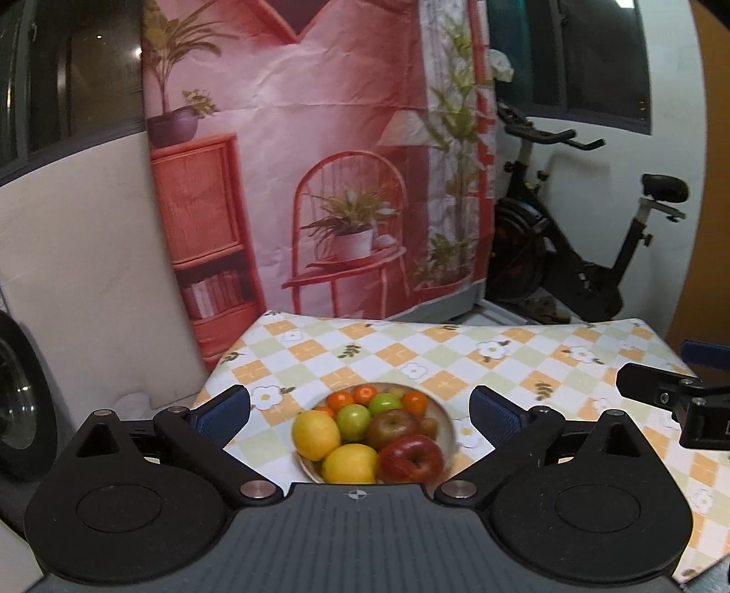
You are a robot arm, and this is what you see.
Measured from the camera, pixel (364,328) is 26.3 inches away.
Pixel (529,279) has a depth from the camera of 55.5 inches.
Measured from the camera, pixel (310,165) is 33.6 inches away.
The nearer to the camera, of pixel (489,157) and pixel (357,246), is pixel (357,246).
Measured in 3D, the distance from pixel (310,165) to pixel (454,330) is 22.4 inches.
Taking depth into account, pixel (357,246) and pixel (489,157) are 28.3 inches apart.
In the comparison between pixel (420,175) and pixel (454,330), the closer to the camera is pixel (454,330).
